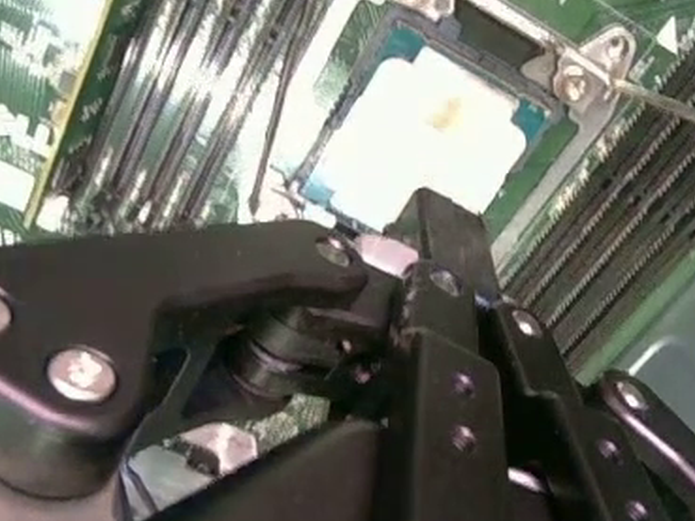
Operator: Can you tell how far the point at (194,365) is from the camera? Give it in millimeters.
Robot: 101 millimeters
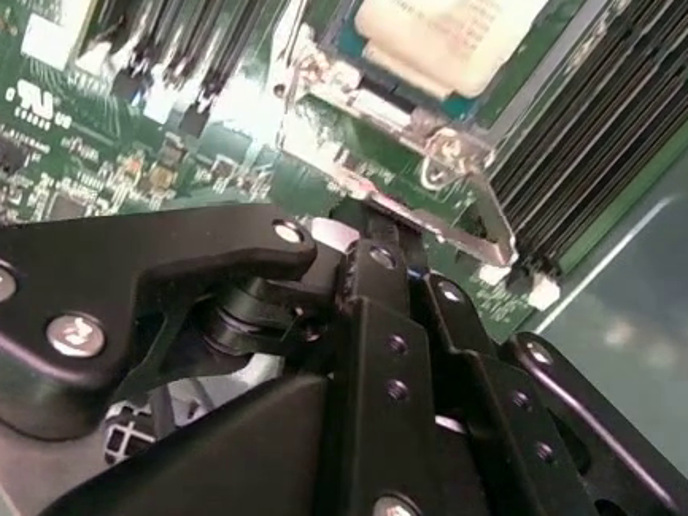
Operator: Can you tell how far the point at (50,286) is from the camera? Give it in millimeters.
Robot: 73 millimeters
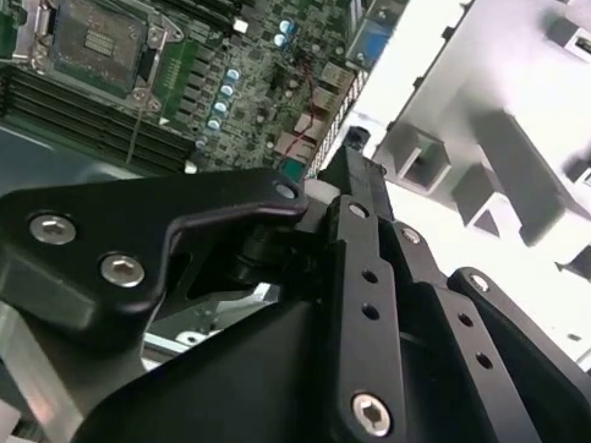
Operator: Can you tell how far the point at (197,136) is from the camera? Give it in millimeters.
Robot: 368 millimeters
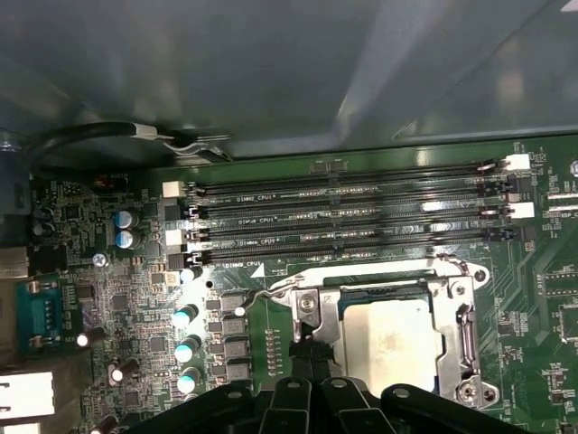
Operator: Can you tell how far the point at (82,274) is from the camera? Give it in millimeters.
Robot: 169 millimeters
